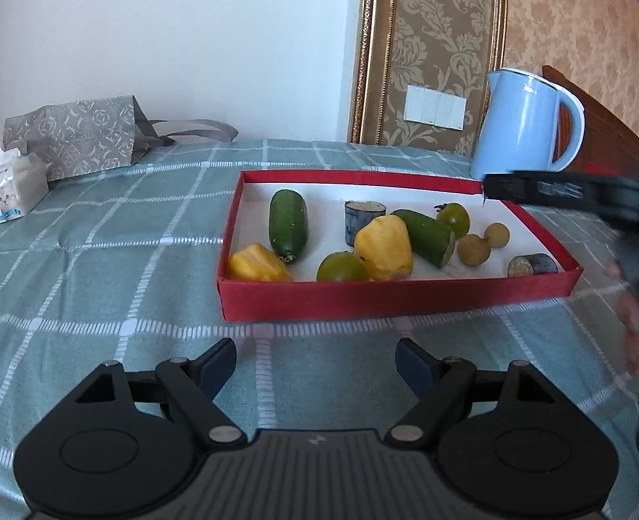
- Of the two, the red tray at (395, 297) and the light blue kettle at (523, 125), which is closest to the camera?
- the red tray
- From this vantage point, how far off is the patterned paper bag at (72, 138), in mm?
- around 360 millimeters
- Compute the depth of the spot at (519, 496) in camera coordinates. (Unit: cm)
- around 3.4 centimeters
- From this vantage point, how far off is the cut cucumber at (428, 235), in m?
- around 0.251 meters
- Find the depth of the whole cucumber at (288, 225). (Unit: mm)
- around 239 millimeters
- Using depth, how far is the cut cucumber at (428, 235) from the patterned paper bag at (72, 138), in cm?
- around 54.4 centimeters
